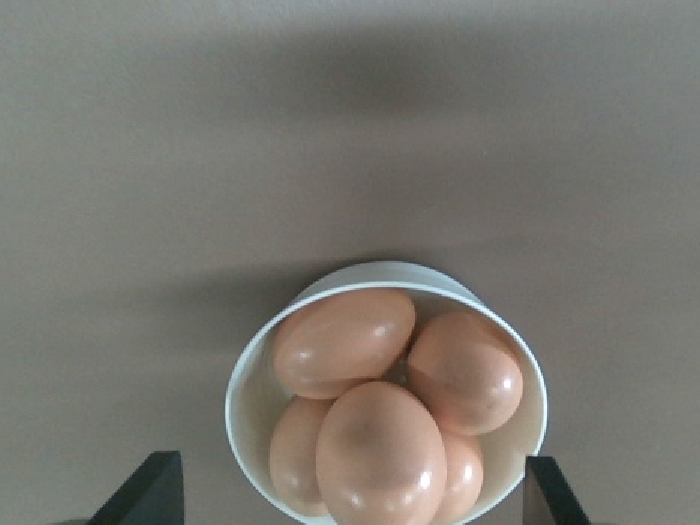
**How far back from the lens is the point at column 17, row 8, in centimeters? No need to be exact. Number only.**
21

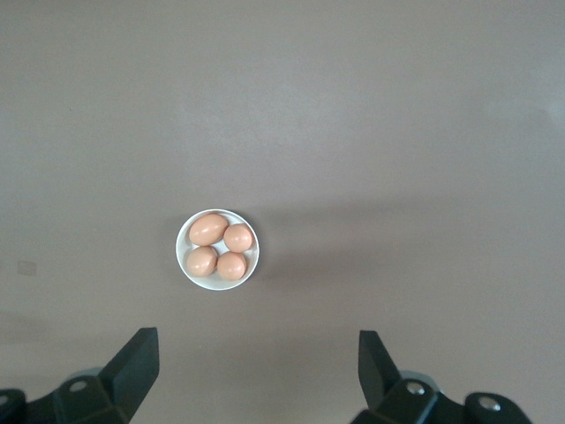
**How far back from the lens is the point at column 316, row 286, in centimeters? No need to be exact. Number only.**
54

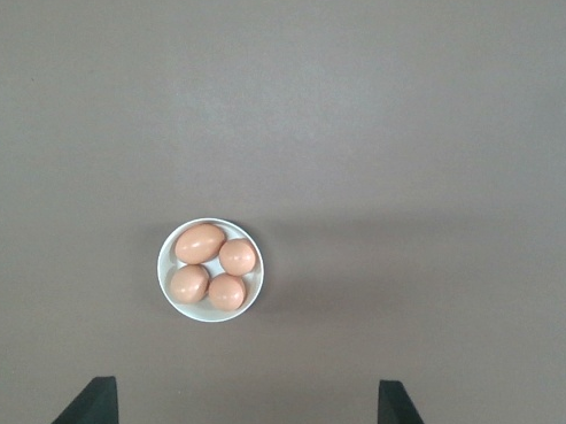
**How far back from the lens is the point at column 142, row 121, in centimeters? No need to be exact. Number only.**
52

